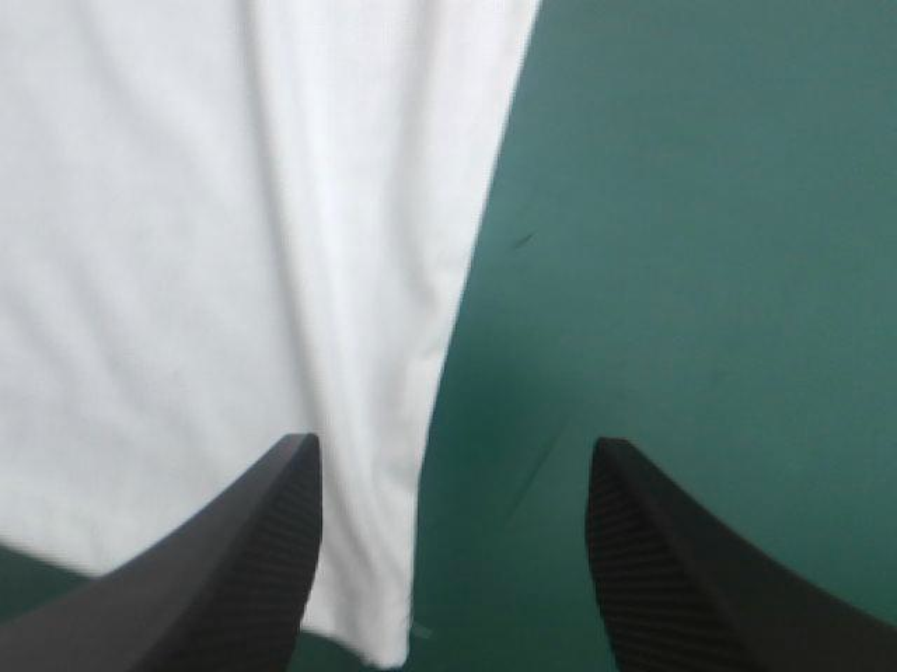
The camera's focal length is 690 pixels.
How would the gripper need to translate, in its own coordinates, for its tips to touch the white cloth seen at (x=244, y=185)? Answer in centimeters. left 7.3 centimetres, up 2.6 centimetres and forward 14.1 centimetres
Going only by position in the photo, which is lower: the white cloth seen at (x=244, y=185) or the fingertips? the fingertips
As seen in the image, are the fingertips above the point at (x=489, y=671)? yes
